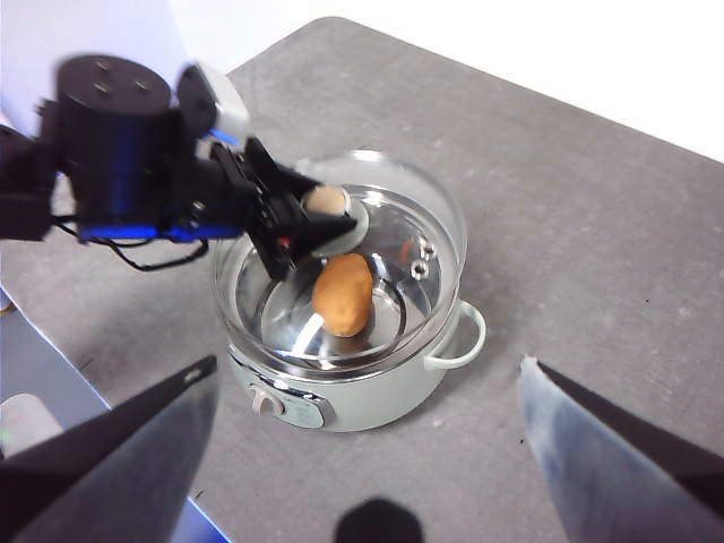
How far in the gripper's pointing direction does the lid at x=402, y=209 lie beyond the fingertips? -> Approx. 0.399 m.
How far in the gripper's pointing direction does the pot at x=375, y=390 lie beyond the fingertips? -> Approx. 0.266 m.
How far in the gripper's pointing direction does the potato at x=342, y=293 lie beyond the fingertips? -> Approx. 0.358 m.
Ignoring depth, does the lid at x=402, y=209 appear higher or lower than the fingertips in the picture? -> Higher.
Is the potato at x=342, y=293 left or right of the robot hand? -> left
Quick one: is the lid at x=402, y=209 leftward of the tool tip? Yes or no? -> no
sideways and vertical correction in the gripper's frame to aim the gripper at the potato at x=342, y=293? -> Left 0.028 m, down 0.137 m.
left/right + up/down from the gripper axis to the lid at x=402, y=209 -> Right 0.033 m, down 0.060 m.
